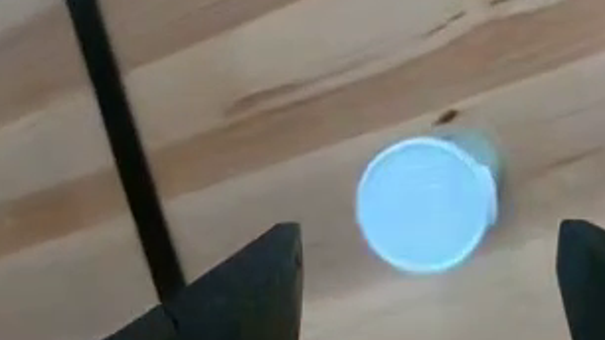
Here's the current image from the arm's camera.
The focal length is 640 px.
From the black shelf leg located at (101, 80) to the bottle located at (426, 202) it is one hundred forty-three millimetres.
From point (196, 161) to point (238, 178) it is sixteen millimetres.
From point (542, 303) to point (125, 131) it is one hundred forty-eight millimetres.
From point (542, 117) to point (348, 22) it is sixty-five millimetres.
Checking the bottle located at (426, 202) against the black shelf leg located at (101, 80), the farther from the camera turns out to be the black shelf leg.
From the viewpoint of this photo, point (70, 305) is two hundred forty-five millimetres away.
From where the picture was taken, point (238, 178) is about two hundred fourteen millimetres away.
